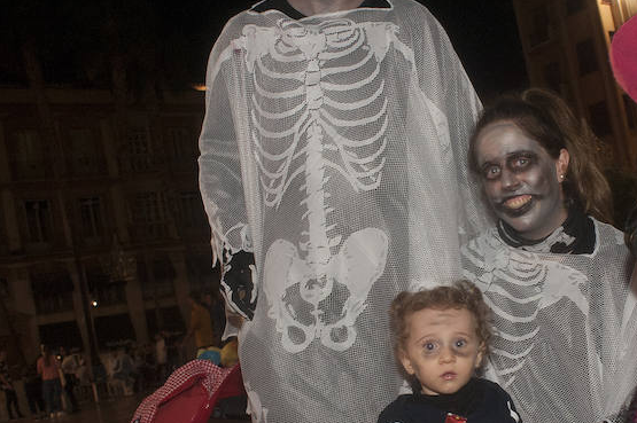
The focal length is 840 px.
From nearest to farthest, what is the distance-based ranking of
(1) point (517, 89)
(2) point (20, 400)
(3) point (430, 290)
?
1. (3) point (430, 290)
2. (1) point (517, 89)
3. (2) point (20, 400)

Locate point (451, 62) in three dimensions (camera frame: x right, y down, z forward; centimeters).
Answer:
(38, -42, 238)

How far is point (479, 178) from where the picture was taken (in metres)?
2.29

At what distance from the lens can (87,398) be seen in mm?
24187

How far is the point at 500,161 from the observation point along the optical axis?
7.27 feet

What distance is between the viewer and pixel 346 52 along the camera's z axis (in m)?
2.29

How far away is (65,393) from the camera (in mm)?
20978

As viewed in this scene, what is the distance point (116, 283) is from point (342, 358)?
38091 millimetres

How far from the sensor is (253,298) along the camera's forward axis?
2.28 meters

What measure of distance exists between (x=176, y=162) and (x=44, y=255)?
7.56m

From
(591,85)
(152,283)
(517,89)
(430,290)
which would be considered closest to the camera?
(430,290)

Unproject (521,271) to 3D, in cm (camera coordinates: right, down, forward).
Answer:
(55, 16, 222)

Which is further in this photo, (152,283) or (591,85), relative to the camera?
(152,283)

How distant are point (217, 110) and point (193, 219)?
131 ft

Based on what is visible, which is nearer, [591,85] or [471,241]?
[471,241]

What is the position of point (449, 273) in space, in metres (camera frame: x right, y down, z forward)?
(0.33, 0.16, 2.10)

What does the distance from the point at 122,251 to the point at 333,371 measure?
37.4 metres

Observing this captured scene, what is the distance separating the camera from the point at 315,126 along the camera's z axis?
87.8 inches

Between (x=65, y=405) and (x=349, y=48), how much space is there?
64.3 feet

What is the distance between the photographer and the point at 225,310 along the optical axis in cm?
276

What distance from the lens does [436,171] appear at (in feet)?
7.25

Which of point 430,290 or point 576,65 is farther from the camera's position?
point 576,65

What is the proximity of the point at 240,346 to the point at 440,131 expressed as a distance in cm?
79
